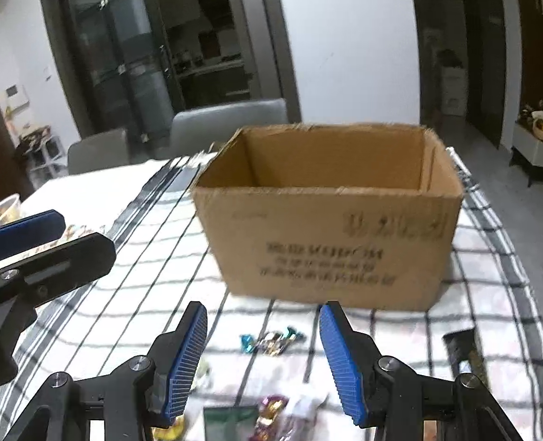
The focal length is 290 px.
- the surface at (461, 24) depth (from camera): 2145 mm
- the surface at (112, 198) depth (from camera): 650 mm
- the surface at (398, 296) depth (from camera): 262 mm
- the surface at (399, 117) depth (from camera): 1257 mm
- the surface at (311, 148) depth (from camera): 344 mm
